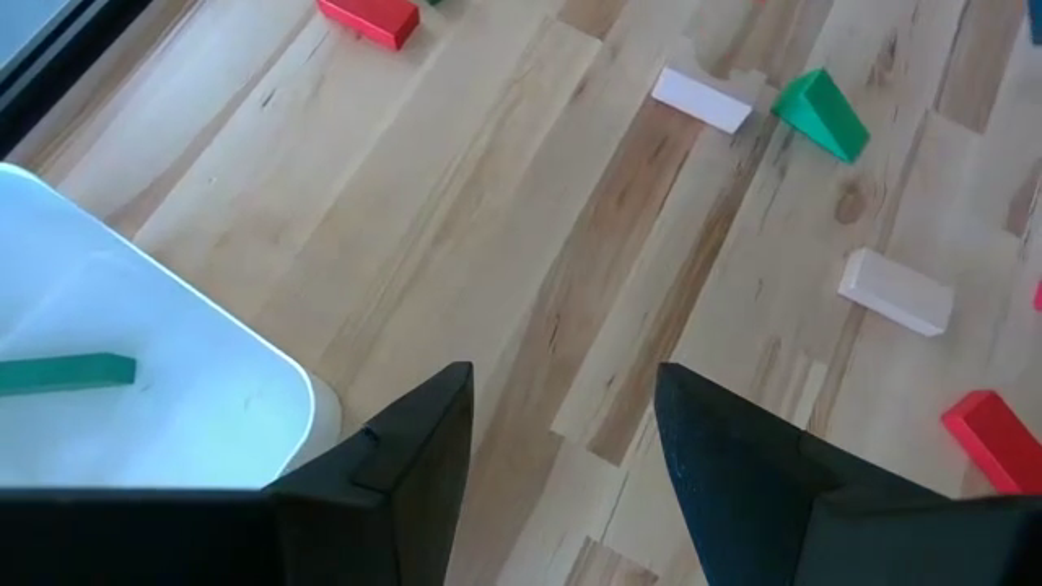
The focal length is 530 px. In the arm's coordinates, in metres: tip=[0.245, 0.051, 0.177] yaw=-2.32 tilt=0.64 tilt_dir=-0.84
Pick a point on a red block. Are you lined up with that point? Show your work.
Red block: at (982, 422)
Going straight down, the gripper lands at: (521, 429)
Gap right in the picture ≈ 0.263 m
Gap up in the picture ≈ 0.003 m
Picture right, in the arm's axes = (cos(yaw), sin(yaw)) = (cos(-2.32), sin(-2.32)) = (-0.681, -0.732)
Picture up, in the arm's axes = (-sin(yaw), cos(yaw)) = (0.732, -0.681)
Move = gap right × picture right + gap up × picture up = 0.263 × (-0.681, -0.732) + 0.003 × (0.732, -0.681) = (-0.177, -0.195) m
New position = tip + move = (0.245, 0.051) + (-0.177, -0.195) = (0.068, -0.144) m
Length of the move = √((-0.177)² + (-0.195)²) = 0.263 m
Lined up (within 0.02 m)? 0.263 ≥ 0.02, so no
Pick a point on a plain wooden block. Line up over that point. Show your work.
Plain wooden block: at (881, 284)
Going straight down, the gripper lands at: (521, 429)
Gap right in the picture ≈ 0.217 m
Gap up in the picture ≈ 0.085 m
Picture right, in the arm's axes = (cos(yaw), sin(yaw)) = (cos(-2.32), sin(-2.32)) = (-0.681, -0.732)
Picture up, in the arm's axes = (-sin(yaw), cos(yaw)) = (0.732, -0.681)
Move = gap right × picture right + gap up × picture up = 0.217 × (-0.681, -0.732) + 0.085 × (0.732, -0.681) = (-0.086, -0.217) m
New position = tip + move = (0.245, 0.051) + (-0.086, -0.217) = (0.159, -0.166) m
Length of the move = √((-0.086)² + (-0.217)²) = 0.233 m
Lined up before moving (within 0.02 m)? 0.233 ≥ 0.02, so no
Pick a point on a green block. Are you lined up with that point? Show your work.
Green block: at (811, 106)
Going straight down, the gripper lands at: (521, 429)
Gap right in the picture ≈ 0.188 m
Gap up in the picture ≈ 0.202 m
Picture right, in the arm's axes = (cos(yaw), sin(yaw)) = (cos(-2.32), sin(-2.32)) = (-0.681, -0.732)
Picture up, in the arm's axes = (-sin(yaw), cos(yaw)) = (0.732, -0.681)
Move = gap right × picture right + gap up × picture up = 0.188 × (-0.681, -0.732) + 0.202 × (0.732, -0.681) = (0.020, -0.275) m
New position = tip + move = (0.245, 0.051) + (0.020, -0.275) = (0.265, -0.224) m
Length of the move = √(0.020² + (-0.275)²) = 0.276 m
Lined up (within 0.02 m)? 0.276 ≥ 0.02, so no
